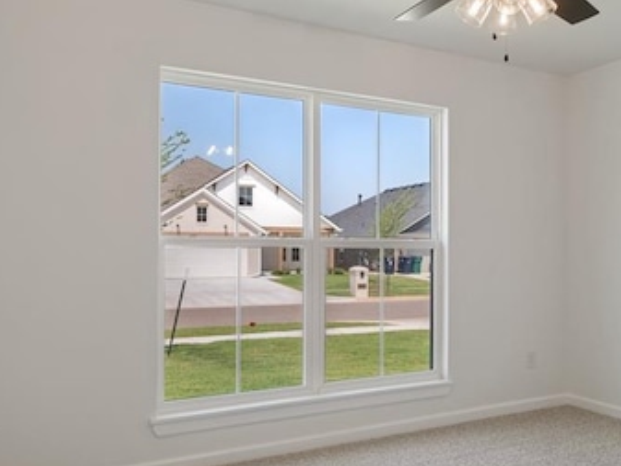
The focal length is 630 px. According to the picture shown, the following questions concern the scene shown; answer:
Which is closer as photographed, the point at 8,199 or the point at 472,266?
the point at 8,199

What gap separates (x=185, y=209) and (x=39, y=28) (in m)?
1.09

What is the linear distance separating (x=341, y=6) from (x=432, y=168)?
4.21 ft

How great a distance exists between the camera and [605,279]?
13.7 ft

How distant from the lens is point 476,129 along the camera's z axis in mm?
4196

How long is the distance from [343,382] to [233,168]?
4.72 ft

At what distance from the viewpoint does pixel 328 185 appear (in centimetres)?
390

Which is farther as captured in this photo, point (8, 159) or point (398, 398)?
point (398, 398)

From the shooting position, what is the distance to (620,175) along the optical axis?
4.08 meters

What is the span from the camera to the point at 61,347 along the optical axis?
3156 millimetres

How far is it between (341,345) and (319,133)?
1305 millimetres

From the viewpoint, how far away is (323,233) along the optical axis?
12.7 ft

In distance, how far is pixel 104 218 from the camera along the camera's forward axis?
10.7 feet

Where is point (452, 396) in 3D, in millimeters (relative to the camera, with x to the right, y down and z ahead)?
(947, 1089, 4051)

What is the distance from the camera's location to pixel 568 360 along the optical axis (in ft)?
14.6

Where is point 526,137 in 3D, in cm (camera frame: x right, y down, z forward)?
(156, -69, 437)

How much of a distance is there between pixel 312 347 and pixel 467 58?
7.14ft

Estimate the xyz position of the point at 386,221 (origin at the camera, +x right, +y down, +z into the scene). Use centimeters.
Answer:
(50, -7, 407)

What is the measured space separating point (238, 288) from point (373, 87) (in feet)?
4.83

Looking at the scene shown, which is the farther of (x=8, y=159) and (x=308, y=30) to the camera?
(x=308, y=30)

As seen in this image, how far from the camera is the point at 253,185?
3.71 meters
